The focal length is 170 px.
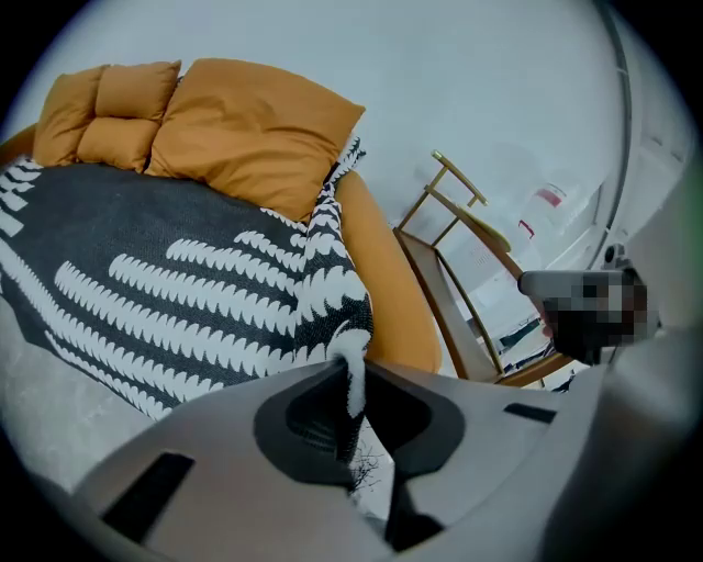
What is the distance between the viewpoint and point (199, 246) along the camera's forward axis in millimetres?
219

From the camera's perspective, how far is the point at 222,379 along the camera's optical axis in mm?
160

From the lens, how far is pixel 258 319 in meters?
0.215

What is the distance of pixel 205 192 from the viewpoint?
290 millimetres

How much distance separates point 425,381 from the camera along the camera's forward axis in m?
0.072

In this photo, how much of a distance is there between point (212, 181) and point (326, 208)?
29.9cm

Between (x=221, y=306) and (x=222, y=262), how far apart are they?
0.243 ft

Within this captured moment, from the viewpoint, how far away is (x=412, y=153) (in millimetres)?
538

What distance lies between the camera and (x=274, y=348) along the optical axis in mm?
211

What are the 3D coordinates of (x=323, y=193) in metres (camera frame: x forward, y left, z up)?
(0.423, 0.078, 0.237)

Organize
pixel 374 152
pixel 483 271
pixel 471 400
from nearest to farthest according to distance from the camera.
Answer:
1. pixel 471 400
2. pixel 374 152
3. pixel 483 271

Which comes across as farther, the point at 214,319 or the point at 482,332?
the point at 482,332

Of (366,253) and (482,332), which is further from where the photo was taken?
(482,332)

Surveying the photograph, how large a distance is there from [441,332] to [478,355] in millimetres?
189

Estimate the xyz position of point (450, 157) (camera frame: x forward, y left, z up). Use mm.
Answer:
(546, -418, 518)

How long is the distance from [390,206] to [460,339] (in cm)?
61.0

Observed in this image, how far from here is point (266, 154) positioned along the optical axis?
29.9 centimetres
